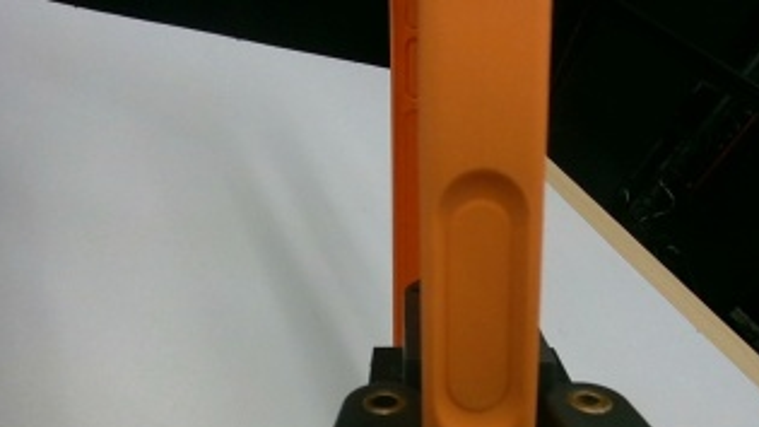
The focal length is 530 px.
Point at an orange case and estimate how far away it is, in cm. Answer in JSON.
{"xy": [483, 44], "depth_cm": 5.1}
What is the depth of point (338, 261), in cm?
30.3
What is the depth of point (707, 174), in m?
1.85
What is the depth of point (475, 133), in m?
0.05
